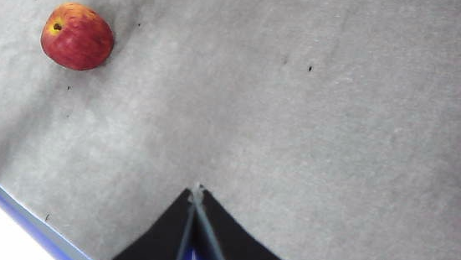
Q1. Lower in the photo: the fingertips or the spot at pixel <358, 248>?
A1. In the photo, the spot at pixel <358, 248> appears lower than the fingertips.

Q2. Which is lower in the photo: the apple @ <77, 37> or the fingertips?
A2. The fingertips are lower in the photo.

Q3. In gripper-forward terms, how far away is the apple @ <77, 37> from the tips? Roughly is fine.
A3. The apple @ <77, 37> is 12 inches ahead.

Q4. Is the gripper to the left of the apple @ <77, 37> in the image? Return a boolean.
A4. False

